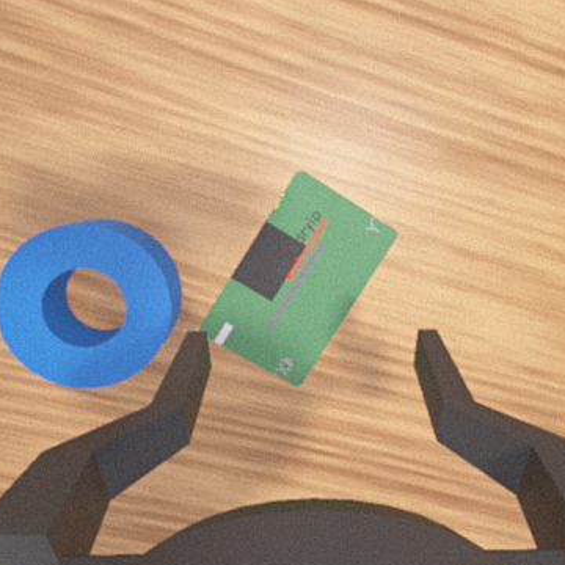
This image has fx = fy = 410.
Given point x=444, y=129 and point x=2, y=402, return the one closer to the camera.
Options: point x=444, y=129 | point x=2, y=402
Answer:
point x=444, y=129
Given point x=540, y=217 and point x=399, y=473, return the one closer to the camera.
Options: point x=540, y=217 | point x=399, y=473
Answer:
point x=540, y=217
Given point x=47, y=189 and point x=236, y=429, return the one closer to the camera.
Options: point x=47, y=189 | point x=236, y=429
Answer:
point x=47, y=189
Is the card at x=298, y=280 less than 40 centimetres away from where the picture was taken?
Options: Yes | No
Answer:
Yes
